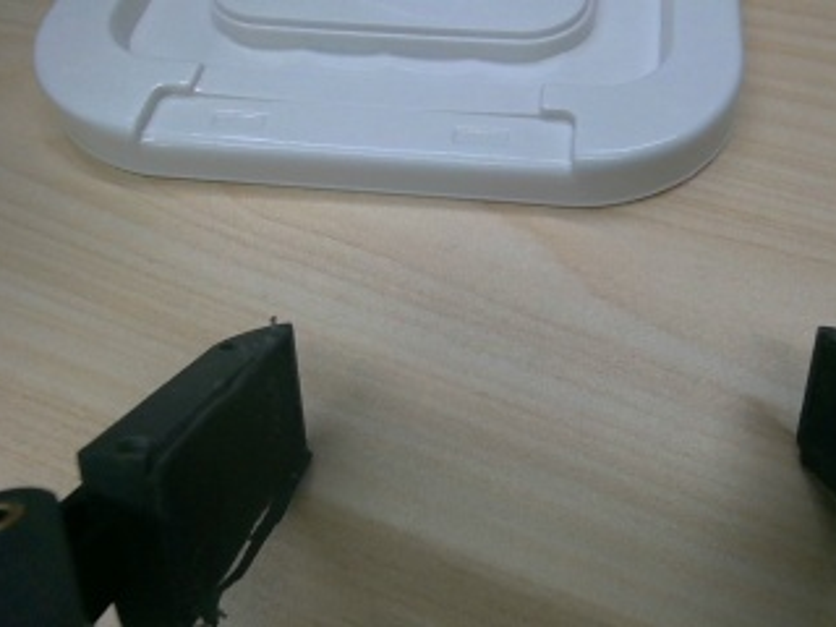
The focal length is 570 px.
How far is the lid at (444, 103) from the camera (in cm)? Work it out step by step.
True size ≈ 14.7 cm
Edges: (56, 103), (735, 103)
Apparent size = 735 - 56 = 679 px
Depth = focal length × true size / apparent size = 570 × 14.7 / 679 = 12.3 cm
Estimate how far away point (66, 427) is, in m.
0.102
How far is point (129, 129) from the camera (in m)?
0.120
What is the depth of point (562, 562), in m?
0.091
